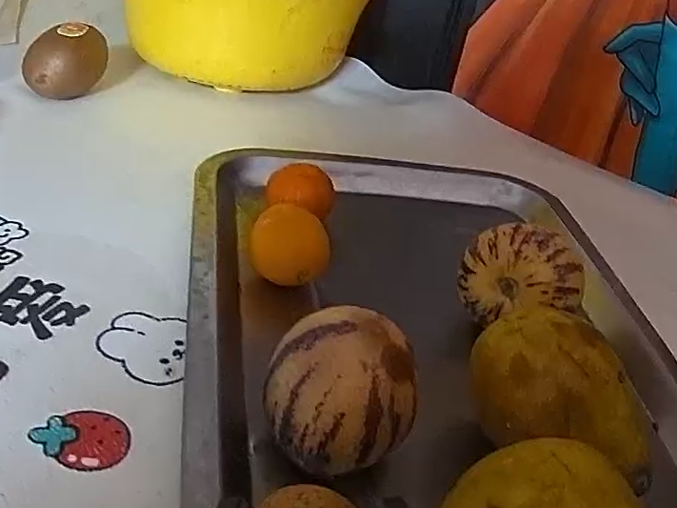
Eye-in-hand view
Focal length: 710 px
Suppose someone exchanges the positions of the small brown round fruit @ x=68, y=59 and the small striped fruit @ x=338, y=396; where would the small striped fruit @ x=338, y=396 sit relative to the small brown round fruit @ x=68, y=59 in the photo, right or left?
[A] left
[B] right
A
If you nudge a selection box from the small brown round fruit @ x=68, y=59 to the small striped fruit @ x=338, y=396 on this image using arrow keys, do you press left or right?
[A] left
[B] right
B
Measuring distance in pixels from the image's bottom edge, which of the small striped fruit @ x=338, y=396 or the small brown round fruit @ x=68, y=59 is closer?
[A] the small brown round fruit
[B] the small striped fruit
B
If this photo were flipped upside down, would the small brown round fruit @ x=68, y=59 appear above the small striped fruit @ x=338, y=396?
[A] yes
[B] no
B
